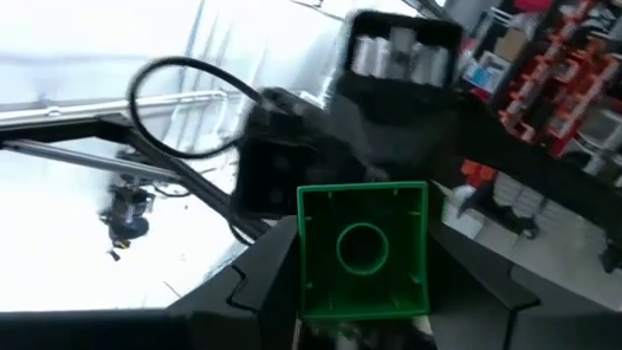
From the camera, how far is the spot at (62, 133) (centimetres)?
79.0
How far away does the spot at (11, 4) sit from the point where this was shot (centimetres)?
176.2
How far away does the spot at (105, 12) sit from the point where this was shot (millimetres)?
2118
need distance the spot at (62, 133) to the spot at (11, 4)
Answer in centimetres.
148.5
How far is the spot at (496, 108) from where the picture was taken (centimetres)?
210.0
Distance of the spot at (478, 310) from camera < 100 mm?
Yes.
